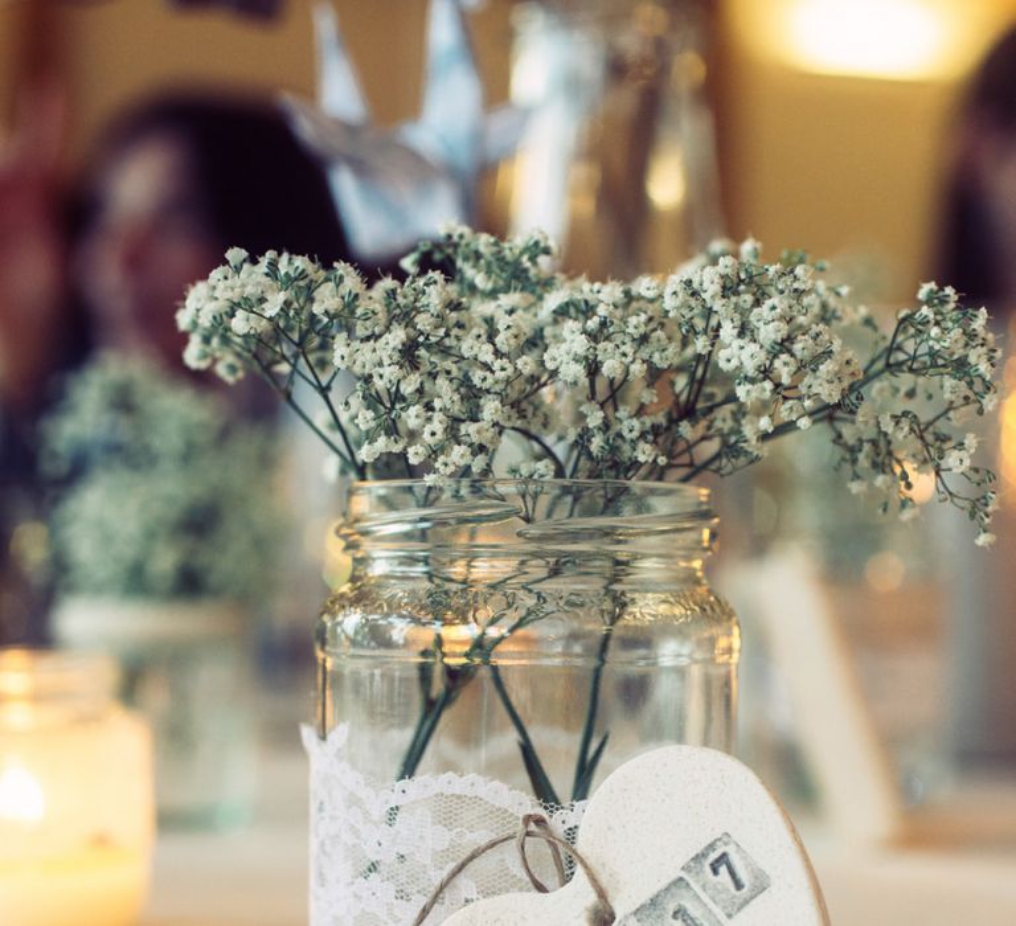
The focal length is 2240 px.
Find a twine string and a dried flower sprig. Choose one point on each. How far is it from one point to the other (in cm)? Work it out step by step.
Twine string: at (521, 838), depth ~ 41.0 cm
Dried flower sprig: at (602, 367), depth ~ 41.6 cm
Gap in the image plane ~ 8.8 cm
Depth gap = 41.6 - 41.0 = 0.6 cm
Distance = sqrt(gap in the image plane**2 + depth gap**2) = sqrt(8.8**2 + 0.6**2) = 8.8 cm
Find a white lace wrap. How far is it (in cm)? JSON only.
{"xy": [409, 839], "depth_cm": 42.5}
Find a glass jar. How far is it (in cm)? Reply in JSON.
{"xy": [500, 675], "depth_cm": 42.9}
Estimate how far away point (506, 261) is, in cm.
44.2
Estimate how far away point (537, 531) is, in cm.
42.0
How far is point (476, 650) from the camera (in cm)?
42.6
